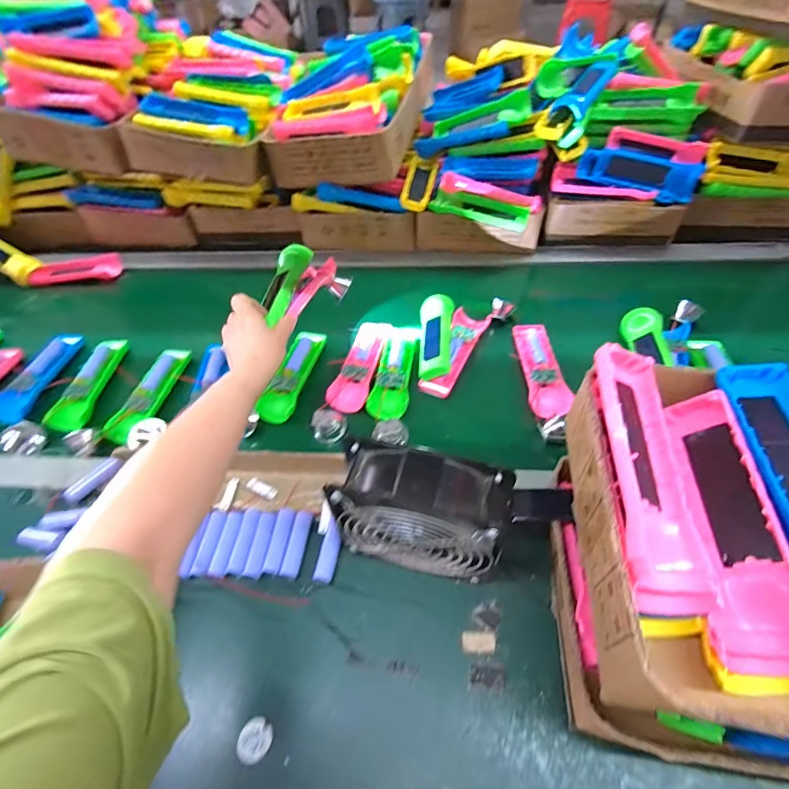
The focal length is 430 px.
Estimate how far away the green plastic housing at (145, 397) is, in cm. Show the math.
Edges: (187, 350), (112, 443)
Real span: about 16.5 cm
Span in pixels = sqrt((187 - 112)^2 + (443 - 350)^2) = 119 px
Distance from the camera = focal length * real span / span in pixels = 430 * 16.5 / 119 = 59.6 cm
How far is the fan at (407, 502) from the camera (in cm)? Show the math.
Edges: (324, 486), (501, 533)
Real span: about 16.8 cm
Span in pixels = sqrt((501 - 324)^2 + (533 - 486)^2) = 183 px
Distance from the camera = focal length * real span / span in pixels = 430 * 16.8 / 183 = 39.5 cm
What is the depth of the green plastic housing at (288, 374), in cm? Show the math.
Edges: (318, 333), (265, 423)
Real span: about 14.4 cm
Span in pixels = sqrt((318 - 265)^2 + (423 - 333)^2) = 104 px
Distance from the camera = focal length * real span / span in pixels = 430 * 14.4 / 104 = 59.5 cm
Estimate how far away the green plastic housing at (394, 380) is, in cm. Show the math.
Edges: (412, 327), (381, 421)
Real span: about 13.4 cm
Span in pixels = sqrt((412 - 381)^2 + (421 - 327)^2) = 99 px
Distance from the camera = focal length * real span / span in pixels = 430 * 13.4 / 99 = 58.2 cm
